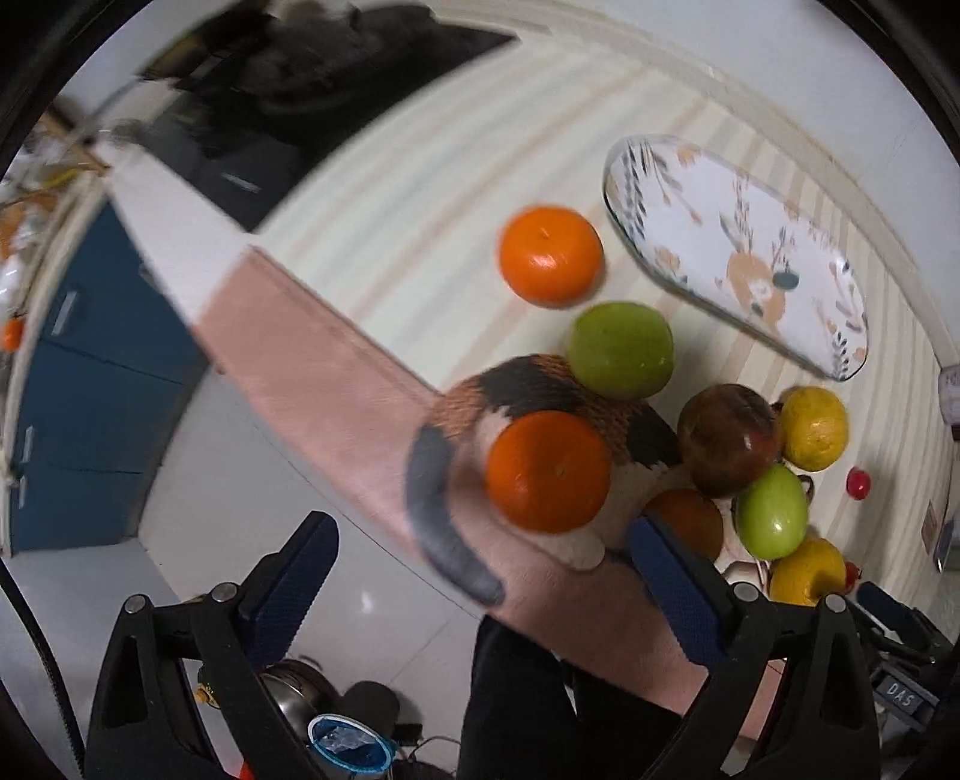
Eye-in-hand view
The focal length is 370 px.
From where the picture was taken, the smaller green apple @ (773, 510) is about 6.3 inches away.
As the crow flies, the round orange mandarin @ (548, 471) to the dark red apple @ (729, 440) is 3.8 inches.
In camera coordinates, the glossy green apple @ (621, 350) has a depth of 6.9 inches.
